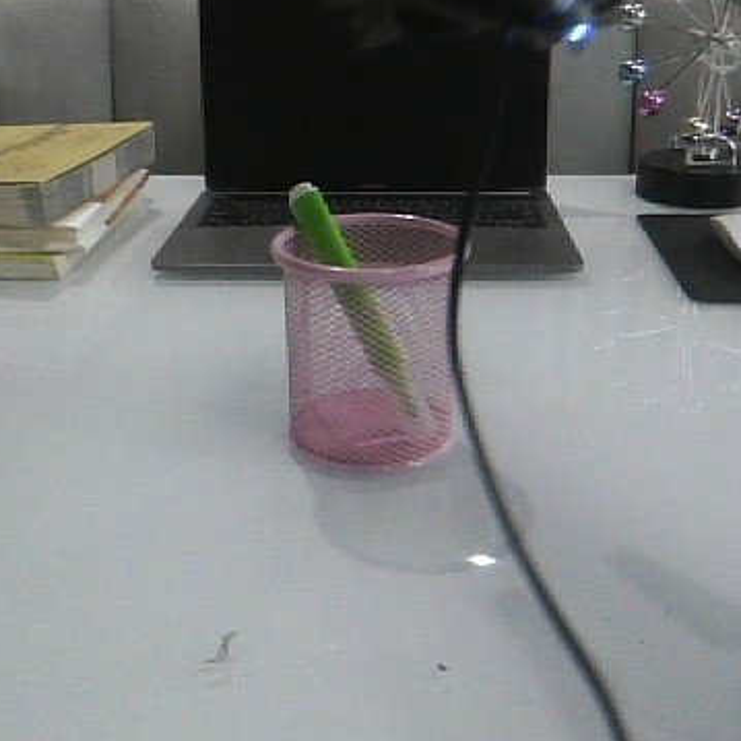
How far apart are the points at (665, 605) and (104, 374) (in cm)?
33.4
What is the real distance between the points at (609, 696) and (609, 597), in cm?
5.3
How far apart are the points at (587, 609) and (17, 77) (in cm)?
108.6
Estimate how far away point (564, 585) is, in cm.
39.2
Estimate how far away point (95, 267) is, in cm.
74.4
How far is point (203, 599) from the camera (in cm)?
38.4
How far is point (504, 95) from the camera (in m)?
0.871
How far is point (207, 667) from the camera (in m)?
0.348
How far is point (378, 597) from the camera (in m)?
0.386
